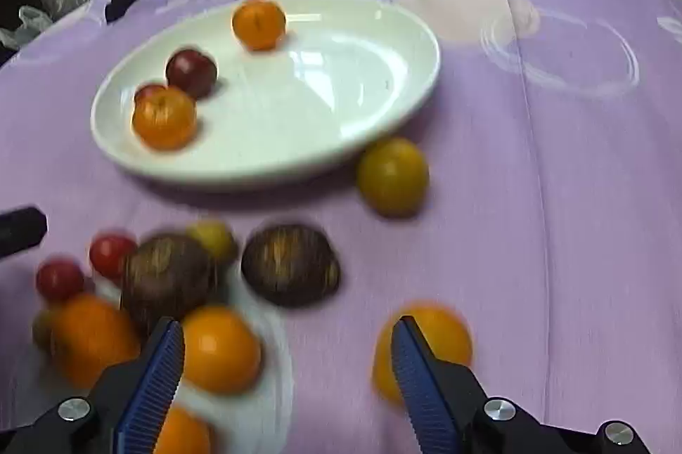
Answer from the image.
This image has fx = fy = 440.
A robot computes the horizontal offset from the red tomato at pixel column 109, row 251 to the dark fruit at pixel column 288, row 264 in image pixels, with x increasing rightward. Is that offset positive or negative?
Positive.

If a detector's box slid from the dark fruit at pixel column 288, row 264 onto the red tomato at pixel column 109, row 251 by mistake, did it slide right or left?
Left.

